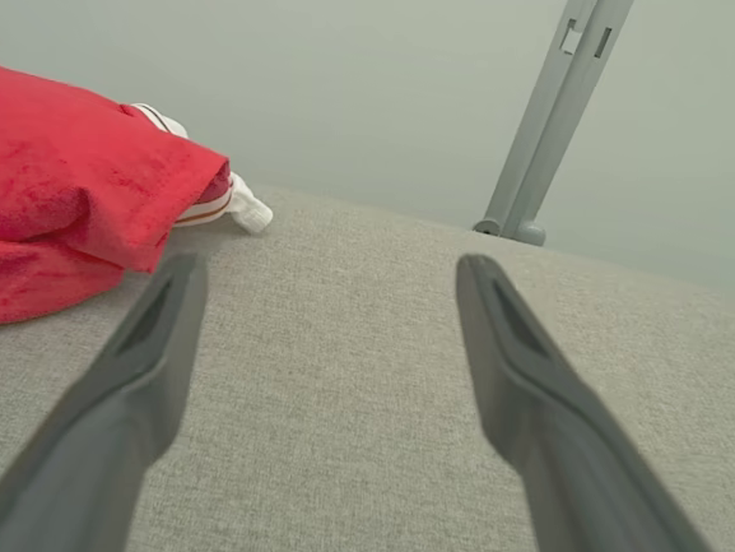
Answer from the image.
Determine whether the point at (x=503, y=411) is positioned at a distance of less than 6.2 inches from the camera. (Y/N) Y.
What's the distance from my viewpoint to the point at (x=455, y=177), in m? 0.808 metres or so.
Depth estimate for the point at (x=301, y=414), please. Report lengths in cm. I'd say 27.4 centimetres.
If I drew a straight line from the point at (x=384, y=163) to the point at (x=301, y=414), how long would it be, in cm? Somewhere around 56.0 centimetres.
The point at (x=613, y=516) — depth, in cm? About 6.7 centimetres from the camera.
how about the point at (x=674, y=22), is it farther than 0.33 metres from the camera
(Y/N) Y.
